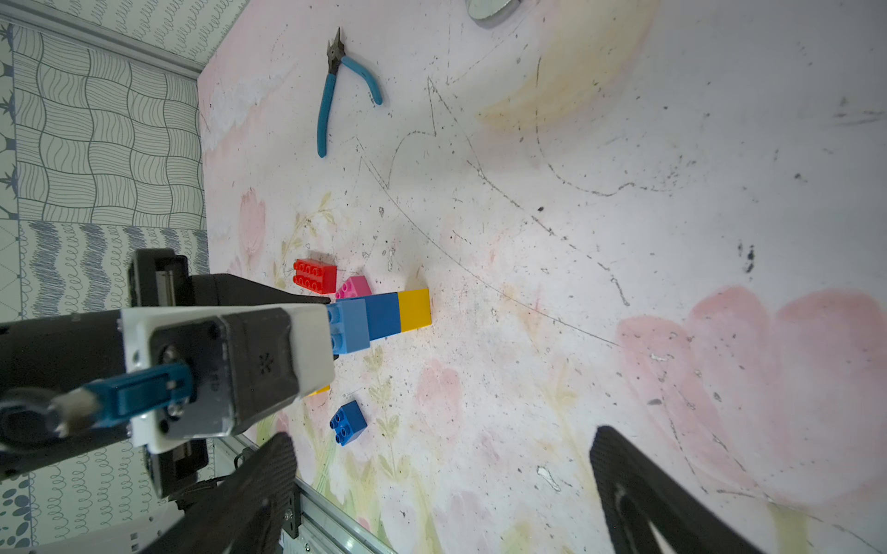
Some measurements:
How far must the end effector move forward until its tips are level with the blue-handled pliers at pixel x=327, y=97? (Unit: cm) Leave out the unit.
Answer:
34.6
Camera view: the blue-handled pliers at pixel x=327, y=97 left or right of the gripper?
Answer:
left
in gripper-cam coordinates, is the blue-handled pliers at pixel x=327, y=97 an up move or a down move?
Answer:
up
